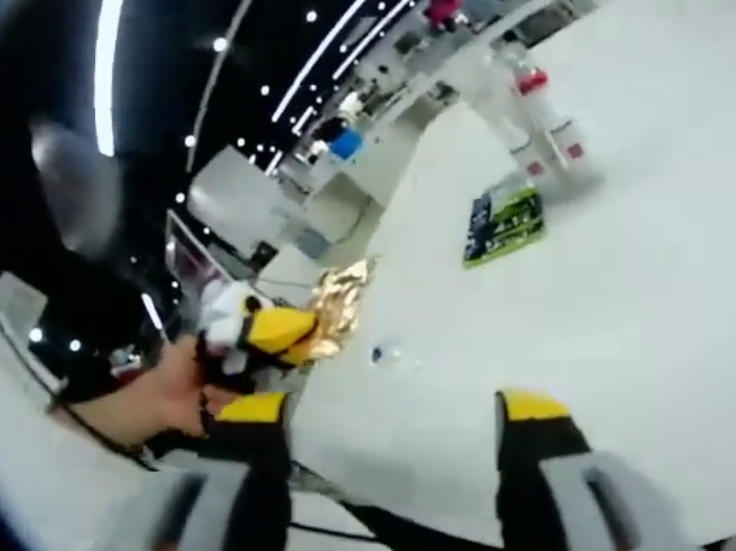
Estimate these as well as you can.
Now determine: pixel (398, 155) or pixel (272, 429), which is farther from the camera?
pixel (398, 155)
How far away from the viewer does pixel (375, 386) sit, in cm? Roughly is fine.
35 centimetres
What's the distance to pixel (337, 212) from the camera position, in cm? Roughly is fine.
380 centimetres
